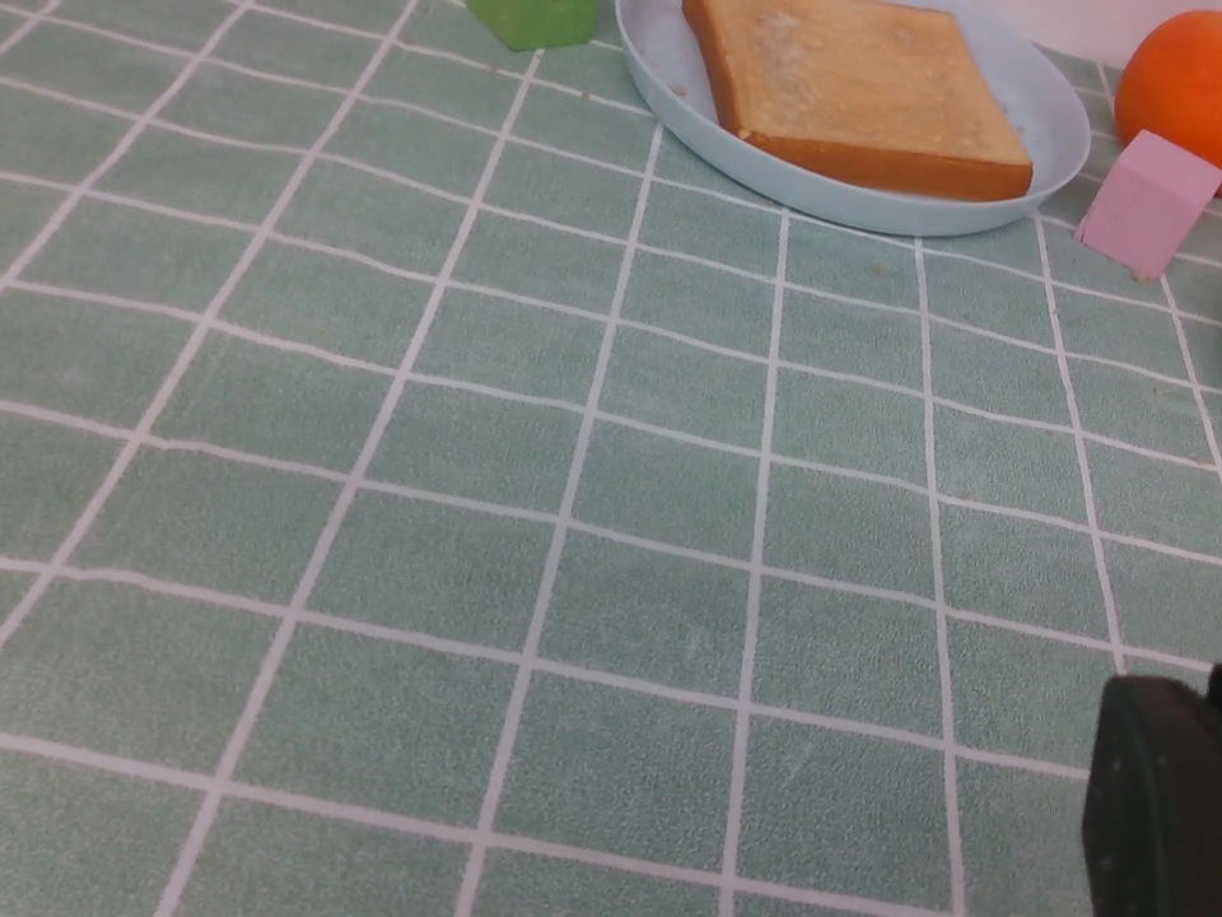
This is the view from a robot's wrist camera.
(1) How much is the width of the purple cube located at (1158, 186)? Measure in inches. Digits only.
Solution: 1.4
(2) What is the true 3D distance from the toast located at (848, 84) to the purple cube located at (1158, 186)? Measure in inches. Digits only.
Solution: 4.5
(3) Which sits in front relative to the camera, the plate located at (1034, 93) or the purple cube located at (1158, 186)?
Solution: purple cube
